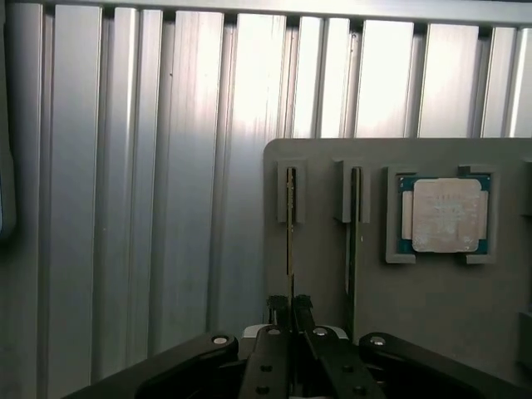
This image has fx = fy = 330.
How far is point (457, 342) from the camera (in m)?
0.207
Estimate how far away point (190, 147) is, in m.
0.215
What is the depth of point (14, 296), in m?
0.226
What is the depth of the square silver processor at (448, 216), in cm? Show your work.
Physical size ≈ 4.3 cm
Edge pixels: (447, 252), (450, 178)
Size in the image = √((450 - 447)² + (252 - 178)²) = 74 px
Distance = focal length × physical size / size in the image = 330 × 4.3 / 74 = 19.2 cm
